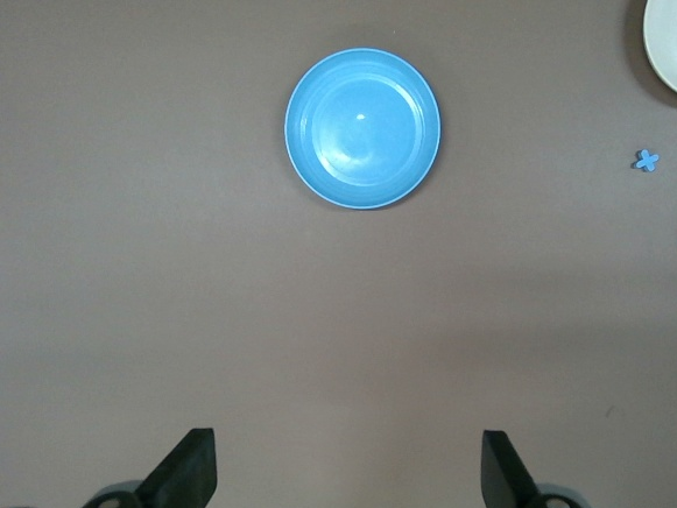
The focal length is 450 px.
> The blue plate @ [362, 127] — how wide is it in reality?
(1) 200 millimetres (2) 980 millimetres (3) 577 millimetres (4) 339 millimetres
1
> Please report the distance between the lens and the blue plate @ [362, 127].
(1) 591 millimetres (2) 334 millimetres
1
